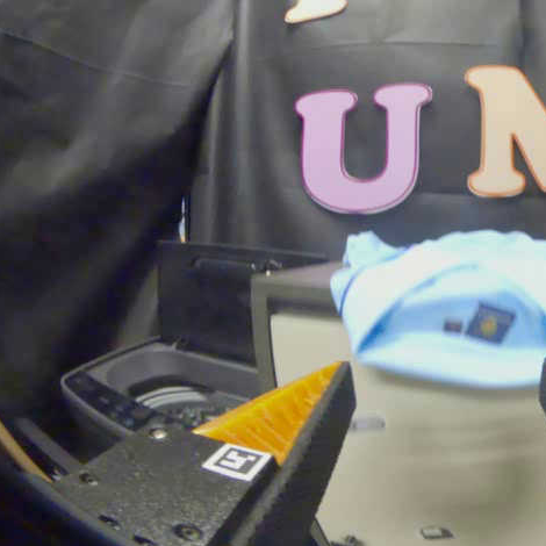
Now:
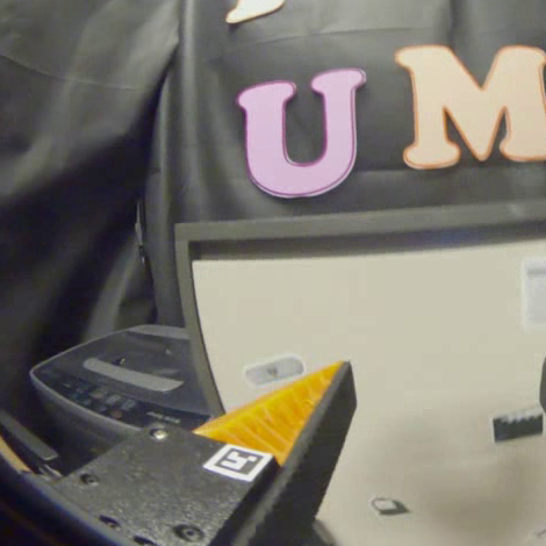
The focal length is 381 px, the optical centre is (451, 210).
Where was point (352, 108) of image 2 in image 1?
[416, 126]
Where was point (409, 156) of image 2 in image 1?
[473, 182]
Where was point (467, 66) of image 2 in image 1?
[538, 91]
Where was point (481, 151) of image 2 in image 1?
out of view
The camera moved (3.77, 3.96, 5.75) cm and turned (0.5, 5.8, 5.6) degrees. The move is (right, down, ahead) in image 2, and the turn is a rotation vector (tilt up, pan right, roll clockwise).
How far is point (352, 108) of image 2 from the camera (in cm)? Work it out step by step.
Same point in image 1: (416, 126)
Lens distortion: too large to triangulate
Depth ≈ 68.0 cm
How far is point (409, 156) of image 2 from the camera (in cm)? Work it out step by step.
Same point in image 1: (473, 182)
Lens distortion: too large to triangulate
Depth ≈ 67.3 cm
